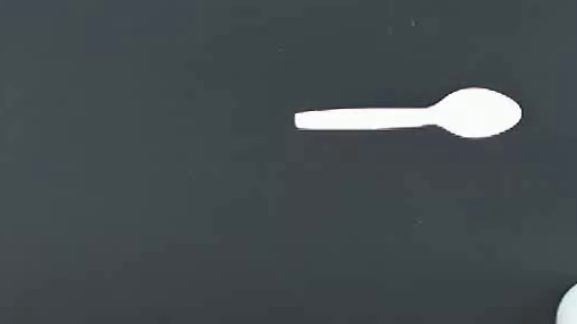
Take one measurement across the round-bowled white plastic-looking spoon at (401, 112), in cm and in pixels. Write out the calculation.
True span ≈ 14.4 cm
Edges: (299, 112), (522, 112)
Span in the image = 522 − 299 = 223 px
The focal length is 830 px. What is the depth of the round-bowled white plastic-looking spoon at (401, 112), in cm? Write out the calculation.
Distance from the camera = focal length × true span ÷ span in the image = 830 × 14.4 ÷ 223 = 53.6 cm
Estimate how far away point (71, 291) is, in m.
0.665
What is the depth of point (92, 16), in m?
0.542
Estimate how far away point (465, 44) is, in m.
0.510
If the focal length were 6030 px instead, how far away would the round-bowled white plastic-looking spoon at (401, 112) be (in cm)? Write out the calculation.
Distance from the camera = focal length × true span ÷ span in the image = 6030 × 14.4 ÷ 223 = 389.4 cm
